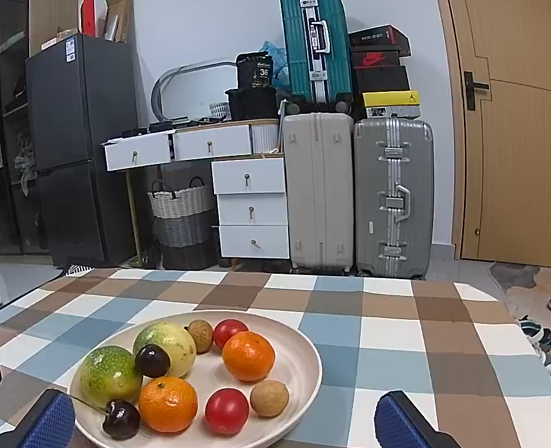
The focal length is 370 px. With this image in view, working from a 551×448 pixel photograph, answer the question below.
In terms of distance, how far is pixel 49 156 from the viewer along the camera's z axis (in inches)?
81.48

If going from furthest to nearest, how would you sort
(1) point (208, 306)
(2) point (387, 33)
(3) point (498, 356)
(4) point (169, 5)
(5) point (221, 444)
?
(4) point (169, 5) > (2) point (387, 33) > (1) point (208, 306) > (3) point (498, 356) > (5) point (221, 444)

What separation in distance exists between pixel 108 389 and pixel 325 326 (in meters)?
0.25

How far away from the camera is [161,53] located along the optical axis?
87.58 inches

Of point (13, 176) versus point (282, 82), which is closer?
point (282, 82)

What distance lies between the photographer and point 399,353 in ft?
1.09

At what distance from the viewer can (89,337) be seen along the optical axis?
38.0cm

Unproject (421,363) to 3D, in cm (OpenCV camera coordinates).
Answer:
(14.5, 12.7, 31.5)

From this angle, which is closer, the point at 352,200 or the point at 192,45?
the point at 352,200

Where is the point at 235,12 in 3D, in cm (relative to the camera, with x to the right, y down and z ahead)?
(-19.8, -136.3, 205.3)

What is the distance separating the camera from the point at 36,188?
7.532 ft

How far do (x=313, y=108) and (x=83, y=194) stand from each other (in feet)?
4.75

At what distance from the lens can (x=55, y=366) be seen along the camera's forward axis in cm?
31.5

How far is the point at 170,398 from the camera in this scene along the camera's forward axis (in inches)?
8.84

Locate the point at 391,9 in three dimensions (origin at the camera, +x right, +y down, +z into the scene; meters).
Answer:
(0.740, -1.340, 1.894)

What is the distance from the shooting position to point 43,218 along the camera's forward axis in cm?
220.5

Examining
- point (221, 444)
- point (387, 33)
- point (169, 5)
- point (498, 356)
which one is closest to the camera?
point (221, 444)

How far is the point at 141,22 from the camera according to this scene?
2194mm

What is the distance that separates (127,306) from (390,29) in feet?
5.95

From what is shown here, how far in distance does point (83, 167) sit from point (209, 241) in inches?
36.03

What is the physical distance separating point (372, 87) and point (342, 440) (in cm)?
183.5

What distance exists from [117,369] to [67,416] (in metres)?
0.17

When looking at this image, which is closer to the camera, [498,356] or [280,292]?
[498,356]
